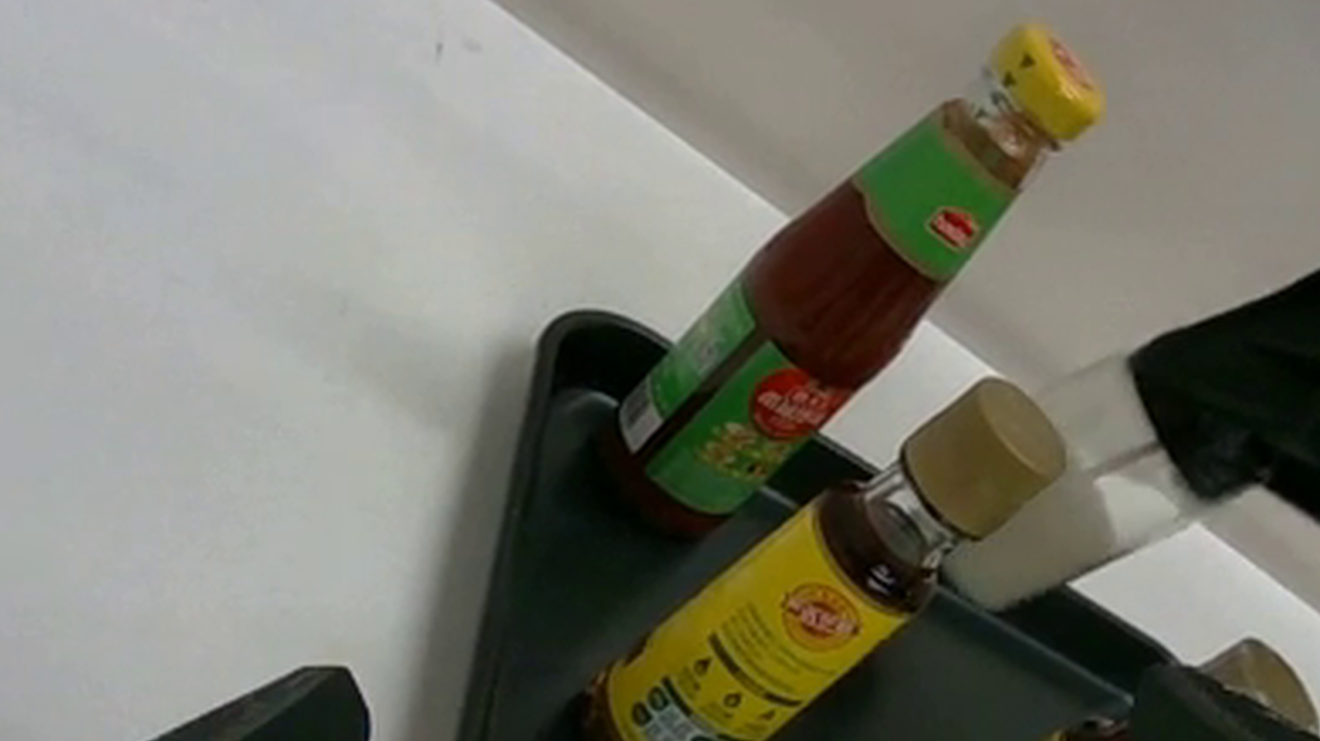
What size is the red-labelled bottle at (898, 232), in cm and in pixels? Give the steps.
True size ≈ 18.7 cm
Endpoints: (631, 500), (1073, 58)
Size in the image = sqrt((1073 - 631)^2 + (500 - 58)^2) = 625 px
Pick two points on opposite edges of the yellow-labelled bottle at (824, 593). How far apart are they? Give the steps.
True size ≈ 3.7 cm
Endpoints: (773, 531), (872, 651)
Size in the image = sqrt((872 - 773)^2 + (651 - 531)^2) = 156 px
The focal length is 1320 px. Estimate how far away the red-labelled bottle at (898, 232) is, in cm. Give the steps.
Depth = focal length * true size / size in the image = 1320 * 18.7 / 625 = 39.5 cm
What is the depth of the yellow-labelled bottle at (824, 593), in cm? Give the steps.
Depth = focal length * true size / size in the image = 1320 * 3.7 / 156 = 31.3 cm
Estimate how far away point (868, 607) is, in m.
0.310
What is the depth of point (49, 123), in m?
0.366
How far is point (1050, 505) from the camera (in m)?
0.423
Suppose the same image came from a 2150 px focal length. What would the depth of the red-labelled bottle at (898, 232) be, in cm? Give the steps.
Depth = focal length * true size / size in the image = 2150 * 18.7 / 625 = 64.3 cm
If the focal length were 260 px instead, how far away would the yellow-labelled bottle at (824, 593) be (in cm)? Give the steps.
Depth = focal length * true size / size in the image = 260 * 3.7 / 156 = 6.2 cm
